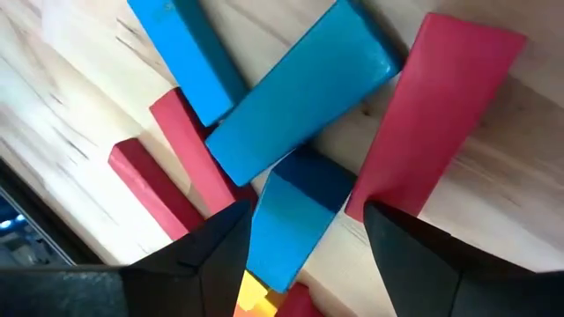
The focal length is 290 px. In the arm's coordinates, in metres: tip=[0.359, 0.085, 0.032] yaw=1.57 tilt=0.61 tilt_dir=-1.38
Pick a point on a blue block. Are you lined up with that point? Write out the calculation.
Blue block: pixel (291, 224)
Going straight down, the gripper lands at: (312, 209)
Error right in the picture ~ -0.009 m
Error up in the picture ~ -0.009 m
Picture right, in the arm's axes = (cos(yaw), sin(yaw)) = (cos(1.57), sin(1.57)) = (0.001, 1.000)
Picture up, in the arm's axes = (-sin(yaw), cos(yaw)) = (-1.000, 0.001)
Move = error right * picture right + error up * picture up = -0.009 * (0.001, 1.000) + (-0.009) * (-1.000, 0.001) = (0.009, -0.009) m
Target = tip + move = (0.359, 0.085) + (0.009, -0.009) = (0.368, 0.076) m
Distance to move = sqrt(0.009**2 + (-0.009)**2) = 0.013 m
Lined up (within 0.02 m)? 0.013 < 0.02, so yes
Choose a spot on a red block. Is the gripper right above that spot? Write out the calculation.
Red block: pixel (441, 114)
Going straight down, the gripper lands at: (312, 209)
Error right in the picture ~ 0.035 m
Error up in the picture ~ 0.041 m
Picture right, in the arm's axes = (cos(yaw), sin(yaw)) = (cos(1.57), sin(1.57)) = (0.001, 1.000)
Picture up, in the arm's axes = (-sin(yaw), cos(yaw)) = (-1.000, 0.001)
Move = error right * picture right + error up * picture up = 0.035 * (0.001, 1.000) + 0.041 * (-1.000, 0.001) = (-0.041, 0.035) m
Target = tip + move = (0.359, 0.085) + (-0.041, 0.035) = (0.318, 0.120) m
Distance to move = sqrt((-0.041)**2 + 0.035**2) = 0.054 m
Lined up (within 0.02 m)? 0.054 >= 0.02, so no
